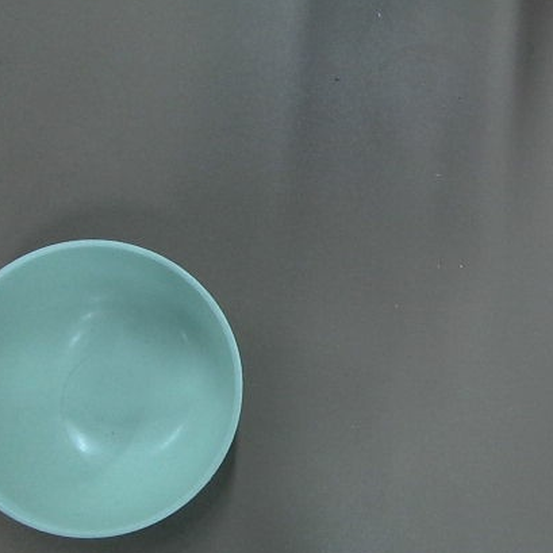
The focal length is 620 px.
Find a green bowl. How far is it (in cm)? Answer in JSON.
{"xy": [88, 383], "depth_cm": 33.1}
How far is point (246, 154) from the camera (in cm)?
34.5
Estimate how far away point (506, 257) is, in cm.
35.4
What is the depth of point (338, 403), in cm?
34.6
